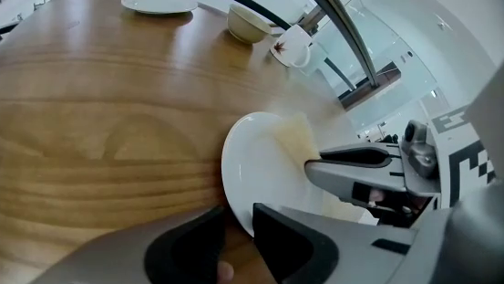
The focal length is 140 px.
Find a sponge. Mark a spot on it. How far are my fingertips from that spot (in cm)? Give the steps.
Where the fingertips would meet: pixel (246, 205), depth ≈ 11.0 cm
Sponge: pixel (294, 137), depth ≈ 15.9 cm
Forward = object depth - fingertip depth = 15.9 - 11.0 = 4.9 cm
Right of the fingertips ≈ 6.2 cm
Down from the fingertips ≈ -5.9 cm
Total distance = √(forward² + right² + down²) = √(4.9² + 6.2² + (-5.9)²) = 9.9 cm
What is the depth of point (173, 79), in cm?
13.8
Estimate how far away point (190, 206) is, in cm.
9.9
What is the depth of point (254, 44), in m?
0.30
